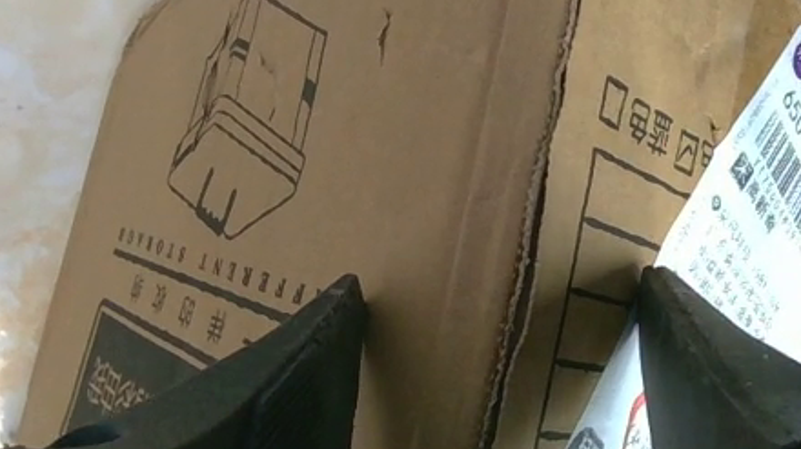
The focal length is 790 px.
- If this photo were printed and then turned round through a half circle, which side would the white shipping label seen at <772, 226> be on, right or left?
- left
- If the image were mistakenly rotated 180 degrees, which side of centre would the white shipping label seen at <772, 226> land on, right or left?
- left
